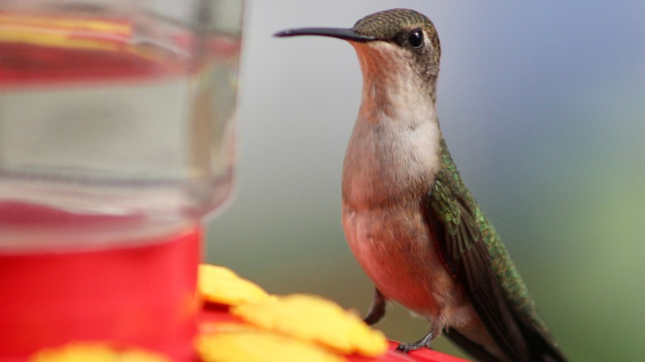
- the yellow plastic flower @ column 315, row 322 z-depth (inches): 10
